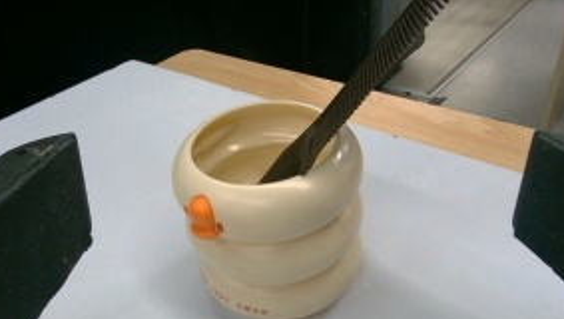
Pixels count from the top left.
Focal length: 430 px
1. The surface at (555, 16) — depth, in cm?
234.9 centimeters.
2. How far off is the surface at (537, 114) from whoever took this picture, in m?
The surface at (537, 114) sits about 1.630 meters away.
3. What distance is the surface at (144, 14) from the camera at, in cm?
About 132.2 centimeters.
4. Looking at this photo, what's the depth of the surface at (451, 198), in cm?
Roughly 32.4 centimeters.
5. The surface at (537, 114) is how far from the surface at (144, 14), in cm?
They're about 143.7 centimeters apart.
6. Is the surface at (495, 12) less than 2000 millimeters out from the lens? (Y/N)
N
